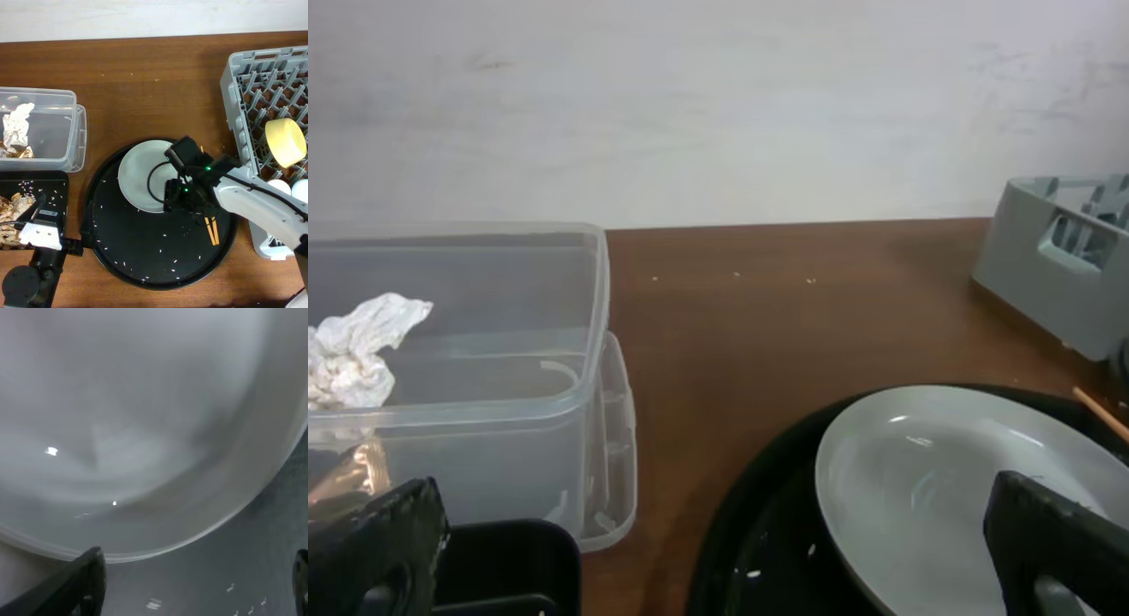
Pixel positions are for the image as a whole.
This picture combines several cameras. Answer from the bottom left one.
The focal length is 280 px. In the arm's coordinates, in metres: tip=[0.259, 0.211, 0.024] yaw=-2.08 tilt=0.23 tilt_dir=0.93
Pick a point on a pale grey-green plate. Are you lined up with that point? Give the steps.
Pale grey-green plate: pixel (120, 419)
Spot straight below the gripper: (211, 513)
Offset right in the image ~ -0.039 m
Offset up in the image ~ 0.040 m
Image right, in the arm's axes = (cos(yaw), sin(yaw)) = (cos(-2.08), sin(-2.08)) = (-0.487, -0.873)
Image up, in the arm's axes = (-sin(yaw), cos(yaw)) = (0.873, -0.487)
Move = offset right * image right + offset up * image up = -0.039 * (-0.487, -0.873) + 0.040 * (0.873, -0.487) = (0.054, 0.015) m
Goal = tip + move = (0.259, 0.211) + (0.054, 0.015) = (0.313, 0.226) m
Distance to move = sqrt(0.054**2 + 0.015**2) = 0.056 m
Lined up (within 0.02 m)? 0.056 >= 0.02, so no
